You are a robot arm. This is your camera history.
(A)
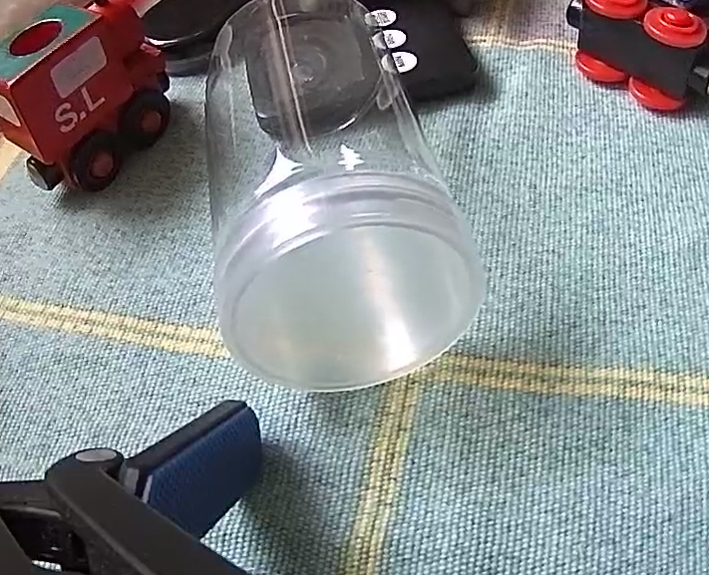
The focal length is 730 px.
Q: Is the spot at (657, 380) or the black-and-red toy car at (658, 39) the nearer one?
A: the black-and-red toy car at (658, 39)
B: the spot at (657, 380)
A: B
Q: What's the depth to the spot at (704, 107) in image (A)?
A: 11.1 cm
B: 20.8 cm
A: B
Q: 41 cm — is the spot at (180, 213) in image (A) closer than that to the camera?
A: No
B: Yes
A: B
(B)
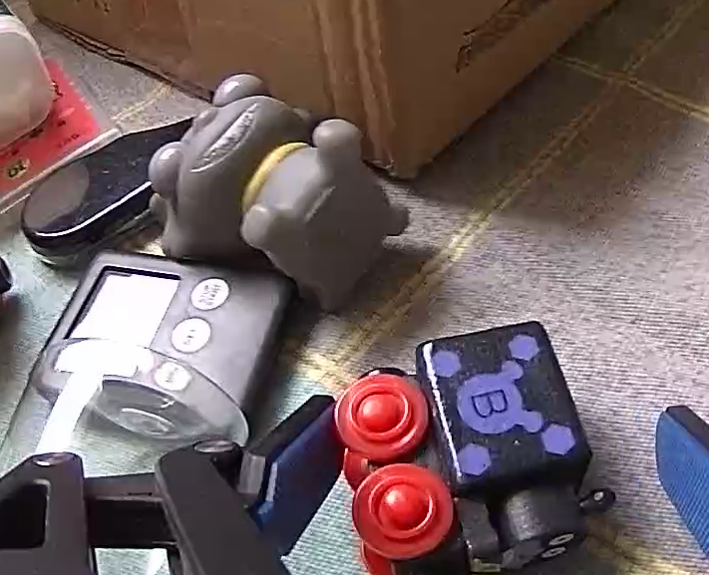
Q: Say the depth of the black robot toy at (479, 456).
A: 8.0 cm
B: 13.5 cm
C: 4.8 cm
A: B
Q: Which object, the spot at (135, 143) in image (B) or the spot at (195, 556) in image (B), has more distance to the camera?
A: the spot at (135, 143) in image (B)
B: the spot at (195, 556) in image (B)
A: A
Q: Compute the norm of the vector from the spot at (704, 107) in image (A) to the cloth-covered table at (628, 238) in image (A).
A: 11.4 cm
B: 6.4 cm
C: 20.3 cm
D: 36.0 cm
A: B
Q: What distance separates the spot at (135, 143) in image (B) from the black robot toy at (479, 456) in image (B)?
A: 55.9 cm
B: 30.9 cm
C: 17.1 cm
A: C
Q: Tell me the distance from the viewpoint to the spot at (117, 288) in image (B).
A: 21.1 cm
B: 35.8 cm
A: A
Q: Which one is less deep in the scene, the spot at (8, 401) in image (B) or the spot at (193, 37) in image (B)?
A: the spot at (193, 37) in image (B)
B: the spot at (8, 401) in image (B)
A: B
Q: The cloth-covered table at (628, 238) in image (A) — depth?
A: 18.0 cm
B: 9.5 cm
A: A
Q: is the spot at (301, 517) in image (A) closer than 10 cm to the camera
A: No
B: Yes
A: A
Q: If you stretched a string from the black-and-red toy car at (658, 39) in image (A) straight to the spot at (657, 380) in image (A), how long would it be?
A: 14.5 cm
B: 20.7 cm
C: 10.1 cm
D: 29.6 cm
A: C
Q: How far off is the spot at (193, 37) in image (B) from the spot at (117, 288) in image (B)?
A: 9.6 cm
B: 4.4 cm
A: A
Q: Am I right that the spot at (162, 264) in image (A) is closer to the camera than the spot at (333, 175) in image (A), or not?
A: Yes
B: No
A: B
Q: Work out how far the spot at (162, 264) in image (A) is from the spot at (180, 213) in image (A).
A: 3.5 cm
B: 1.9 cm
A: B
